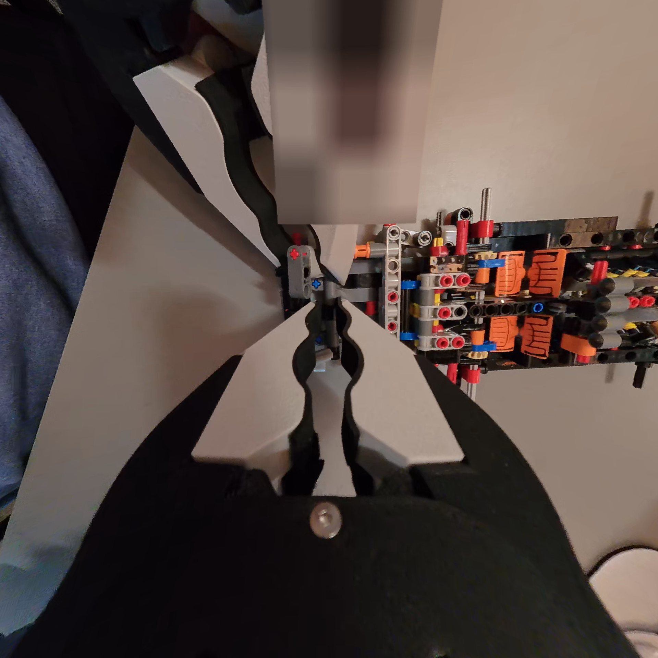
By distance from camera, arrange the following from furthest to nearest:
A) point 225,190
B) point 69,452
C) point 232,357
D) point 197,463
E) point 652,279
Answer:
point 69,452
point 652,279
point 225,190
point 232,357
point 197,463

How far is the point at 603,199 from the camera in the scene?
0.162 m

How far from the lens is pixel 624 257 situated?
0.140 m

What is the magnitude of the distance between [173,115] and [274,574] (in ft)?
0.436

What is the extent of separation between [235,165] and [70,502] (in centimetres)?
28.5

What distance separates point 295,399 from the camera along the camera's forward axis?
0.078 metres

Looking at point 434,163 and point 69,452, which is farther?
point 69,452

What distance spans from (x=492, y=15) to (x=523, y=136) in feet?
0.196

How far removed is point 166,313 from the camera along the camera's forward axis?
0.182 m

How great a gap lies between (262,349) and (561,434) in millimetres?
229

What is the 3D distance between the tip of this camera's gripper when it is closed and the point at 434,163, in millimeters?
100

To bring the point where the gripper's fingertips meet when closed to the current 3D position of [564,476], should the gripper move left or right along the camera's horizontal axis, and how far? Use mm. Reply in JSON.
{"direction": "right", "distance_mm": 178}

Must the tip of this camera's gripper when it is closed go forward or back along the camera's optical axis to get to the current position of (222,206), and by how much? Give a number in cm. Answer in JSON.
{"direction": "back", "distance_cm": 3.0}

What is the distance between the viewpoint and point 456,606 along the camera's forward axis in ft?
0.132

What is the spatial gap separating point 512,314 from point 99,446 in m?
0.290

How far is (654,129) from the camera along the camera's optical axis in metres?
0.153

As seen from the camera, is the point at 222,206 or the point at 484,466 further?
the point at 222,206

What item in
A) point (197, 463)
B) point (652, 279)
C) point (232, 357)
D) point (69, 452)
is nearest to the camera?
point (197, 463)

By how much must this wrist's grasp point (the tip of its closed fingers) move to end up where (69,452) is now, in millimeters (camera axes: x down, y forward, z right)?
(108, 55, -196)

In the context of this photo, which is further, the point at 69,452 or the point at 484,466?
the point at 69,452

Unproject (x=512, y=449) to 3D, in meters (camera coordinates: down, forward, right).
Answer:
(0.029, 0.066, 0.044)

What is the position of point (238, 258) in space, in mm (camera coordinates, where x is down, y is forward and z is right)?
(-44, 173, -57)

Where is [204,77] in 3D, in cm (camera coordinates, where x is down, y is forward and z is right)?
(-8.4, 9.2, -4.2)

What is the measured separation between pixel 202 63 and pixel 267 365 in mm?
106

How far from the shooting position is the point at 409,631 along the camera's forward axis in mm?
38

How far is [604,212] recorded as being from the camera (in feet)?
0.536

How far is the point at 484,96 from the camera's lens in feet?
0.492
